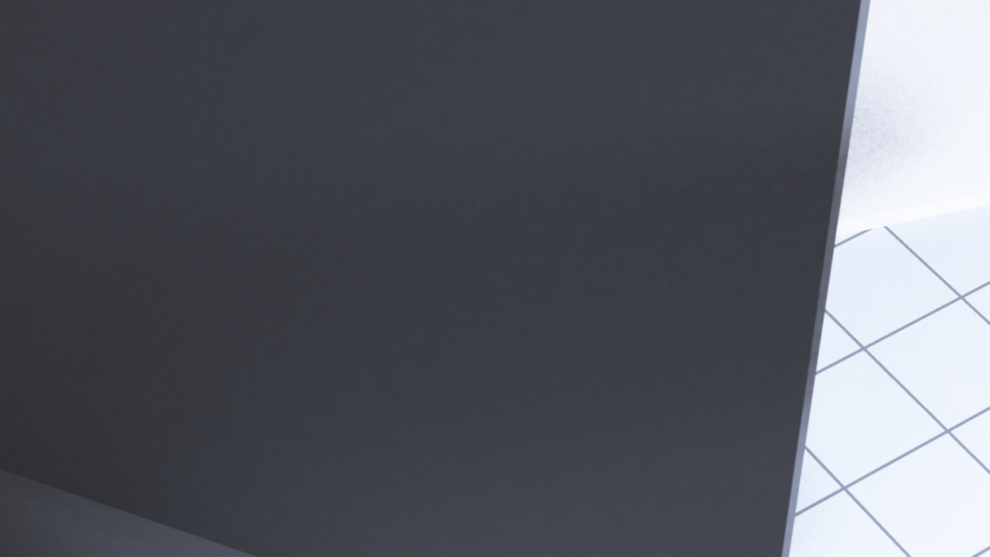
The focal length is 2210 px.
How much more depth does the point at (x=814, y=432) have than the point at (x=350, y=27)?
A. 28.6 centimetres B. 58.4 centimetres
=> A. 28.6 centimetres
distance the point at (x=757, y=255) and the point at (x=456, y=389)
A. 8.8 centimetres B. 5.4 centimetres
=> A. 8.8 centimetres
Is the point at (x=902, y=437) nearer to the camera than the point at (x=456, y=389), or the other way round?
A. the point at (x=456, y=389) B. the point at (x=902, y=437)
=> A. the point at (x=456, y=389)
How much further away from here is the point at (x=155, y=418) than the point at (x=688, y=253)?
A. 5.0 centimetres B. 7.4 centimetres C. 10.8 centimetres D. 3.4 centimetres
=> C. 10.8 centimetres
The point at (x=757, y=255) is how far from the camera?
A. 63.7 centimetres B. 39.8 centimetres C. 101.9 centimetres D. 24.8 centimetres
=> B. 39.8 centimetres
